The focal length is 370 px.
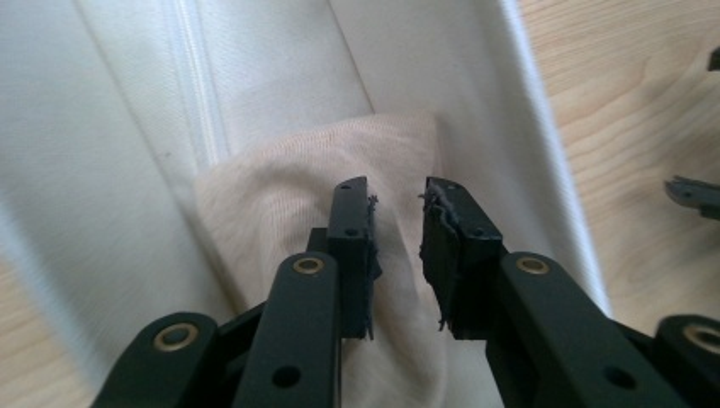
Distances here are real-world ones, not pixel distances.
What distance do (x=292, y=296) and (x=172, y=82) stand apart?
120 millimetres

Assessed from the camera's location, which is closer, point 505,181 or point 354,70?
point 505,181

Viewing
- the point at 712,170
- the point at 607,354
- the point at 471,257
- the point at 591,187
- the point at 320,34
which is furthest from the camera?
the point at 712,170

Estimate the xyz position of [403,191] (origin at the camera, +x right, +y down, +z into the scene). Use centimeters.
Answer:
(1.6, -0.5, 13.8)

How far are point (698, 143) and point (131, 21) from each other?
344 millimetres

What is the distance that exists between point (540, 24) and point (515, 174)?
0.498ft

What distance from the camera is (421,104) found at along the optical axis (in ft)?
0.444

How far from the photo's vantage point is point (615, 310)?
0.241 m

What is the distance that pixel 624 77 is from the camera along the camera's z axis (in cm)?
23.0

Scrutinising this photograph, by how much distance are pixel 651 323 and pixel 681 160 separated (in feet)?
0.374

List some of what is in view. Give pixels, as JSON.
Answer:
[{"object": "cloth", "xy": [279, 211]}]

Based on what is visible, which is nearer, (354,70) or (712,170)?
(354,70)

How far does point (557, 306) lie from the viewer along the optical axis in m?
0.063

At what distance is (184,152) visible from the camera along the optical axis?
147 mm

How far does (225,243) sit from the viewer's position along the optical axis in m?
0.136

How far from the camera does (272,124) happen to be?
15.7 centimetres

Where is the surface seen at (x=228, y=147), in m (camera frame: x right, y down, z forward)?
(-0.055, -0.024, 0.152)

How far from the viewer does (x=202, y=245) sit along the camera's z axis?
5.72 inches
